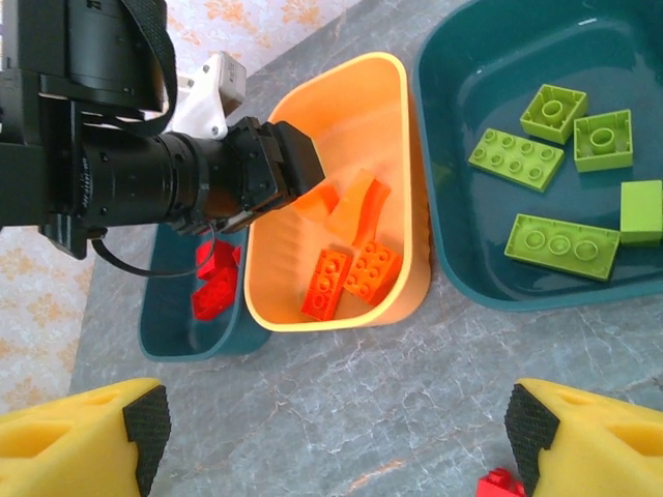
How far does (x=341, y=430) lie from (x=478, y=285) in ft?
0.557

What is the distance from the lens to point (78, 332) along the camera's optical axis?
669 millimetres

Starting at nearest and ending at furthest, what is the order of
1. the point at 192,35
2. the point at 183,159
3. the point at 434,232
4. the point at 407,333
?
1. the point at 183,159
2. the point at 434,232
3. the point at 407,333
4. the point at 192,35

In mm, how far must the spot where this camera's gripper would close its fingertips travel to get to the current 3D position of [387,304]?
180

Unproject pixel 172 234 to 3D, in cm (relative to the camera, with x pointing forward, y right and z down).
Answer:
(49.3, -19.9, -1.3)

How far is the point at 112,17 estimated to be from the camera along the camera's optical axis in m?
0.188

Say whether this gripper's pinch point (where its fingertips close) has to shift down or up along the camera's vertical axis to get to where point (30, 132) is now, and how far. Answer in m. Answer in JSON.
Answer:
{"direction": "up", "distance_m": 0.084}

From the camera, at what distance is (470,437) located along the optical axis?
0.914ft

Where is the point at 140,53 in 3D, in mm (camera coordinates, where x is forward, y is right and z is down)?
(200, -97, -96)

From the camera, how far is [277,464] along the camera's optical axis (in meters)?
0.364

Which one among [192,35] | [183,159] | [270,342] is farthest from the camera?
[192,35]

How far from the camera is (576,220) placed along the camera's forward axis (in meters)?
0.279

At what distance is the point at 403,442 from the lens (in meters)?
0.304

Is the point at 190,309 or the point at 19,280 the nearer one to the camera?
the point at 190,309

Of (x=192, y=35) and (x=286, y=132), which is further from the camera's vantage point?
(x=192, y=35)

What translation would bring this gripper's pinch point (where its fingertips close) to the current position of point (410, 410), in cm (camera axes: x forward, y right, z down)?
(21.5, 5.7, 9.1)

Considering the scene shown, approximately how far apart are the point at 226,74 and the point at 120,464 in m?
0.285

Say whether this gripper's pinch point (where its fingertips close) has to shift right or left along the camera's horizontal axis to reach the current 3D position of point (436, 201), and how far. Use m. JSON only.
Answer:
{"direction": "right", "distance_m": 0.068}

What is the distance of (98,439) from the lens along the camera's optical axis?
68 millimetres

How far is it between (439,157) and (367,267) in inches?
4.29

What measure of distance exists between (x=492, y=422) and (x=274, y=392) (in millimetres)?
205

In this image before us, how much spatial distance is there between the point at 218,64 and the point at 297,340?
0.251 metres

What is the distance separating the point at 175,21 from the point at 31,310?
533 mm

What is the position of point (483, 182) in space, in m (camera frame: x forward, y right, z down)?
(0.327, 0.119, -0.050)

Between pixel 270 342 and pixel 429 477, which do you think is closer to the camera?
pixel 429 477

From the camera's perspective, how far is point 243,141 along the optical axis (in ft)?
0.885

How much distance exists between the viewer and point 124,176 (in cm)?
20.7
